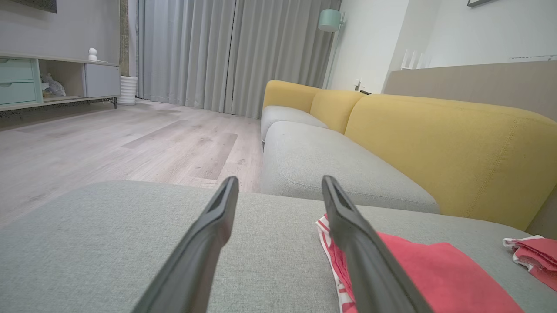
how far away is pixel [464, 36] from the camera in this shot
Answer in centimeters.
Roughly 133.4 cm
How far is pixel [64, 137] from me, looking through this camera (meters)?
Roughly 1.389 m
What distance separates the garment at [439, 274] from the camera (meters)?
Roughly 0.222 m
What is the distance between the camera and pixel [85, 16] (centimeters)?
Roughly 209.1 cm
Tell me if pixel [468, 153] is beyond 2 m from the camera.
No
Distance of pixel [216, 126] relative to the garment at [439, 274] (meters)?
Roughly 2.539 m
